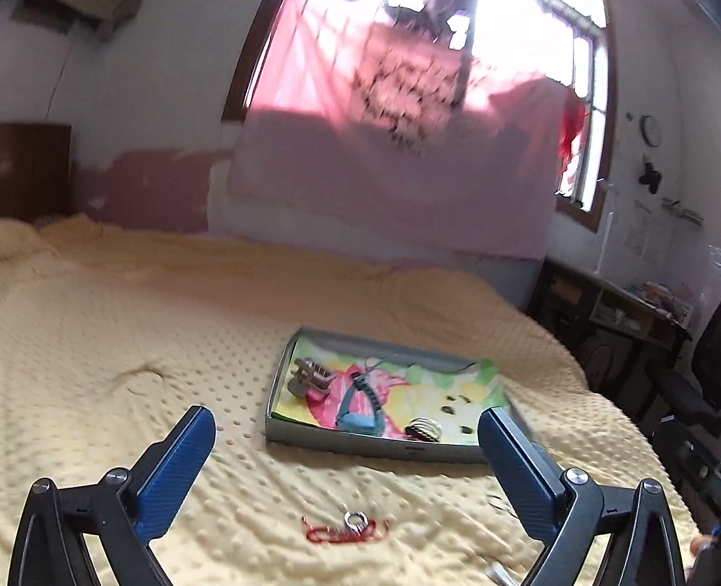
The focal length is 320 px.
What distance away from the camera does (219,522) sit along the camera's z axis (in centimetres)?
19.3

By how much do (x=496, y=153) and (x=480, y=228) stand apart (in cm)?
33.3

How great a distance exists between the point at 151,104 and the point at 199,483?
4.819 ft

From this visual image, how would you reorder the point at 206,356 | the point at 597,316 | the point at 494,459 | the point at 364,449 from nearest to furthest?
the point at 494,459, the point at 364,449, the point at 206,356, the point at 597,316

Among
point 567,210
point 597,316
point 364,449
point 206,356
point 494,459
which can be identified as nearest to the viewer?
point 494,459

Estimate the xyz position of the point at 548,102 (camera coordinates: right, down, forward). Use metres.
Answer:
(0.868, -0.897, 1.063)

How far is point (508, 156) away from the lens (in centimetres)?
112.3

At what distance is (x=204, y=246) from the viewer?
103.6 centimetres

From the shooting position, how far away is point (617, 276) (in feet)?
4.351

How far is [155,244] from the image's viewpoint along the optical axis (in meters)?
0.976

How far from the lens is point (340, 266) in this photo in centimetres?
113.6

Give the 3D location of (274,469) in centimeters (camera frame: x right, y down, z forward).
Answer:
(-8.4, 17.1, 26.5)

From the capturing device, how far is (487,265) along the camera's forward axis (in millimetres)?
1262

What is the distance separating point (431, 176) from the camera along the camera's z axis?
1.143 metres

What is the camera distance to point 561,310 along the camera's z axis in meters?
1.098

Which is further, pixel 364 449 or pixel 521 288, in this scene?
pixel 521 288

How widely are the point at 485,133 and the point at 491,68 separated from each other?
0.335m

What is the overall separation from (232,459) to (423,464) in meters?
0.208

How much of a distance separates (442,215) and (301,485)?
1.114 metres

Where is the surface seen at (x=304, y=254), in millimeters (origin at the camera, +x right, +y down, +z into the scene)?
(-207, -146, 1155)

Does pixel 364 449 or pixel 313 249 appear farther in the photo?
pixel 313 249

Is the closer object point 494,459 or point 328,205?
point 494,459

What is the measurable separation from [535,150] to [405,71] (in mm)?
633
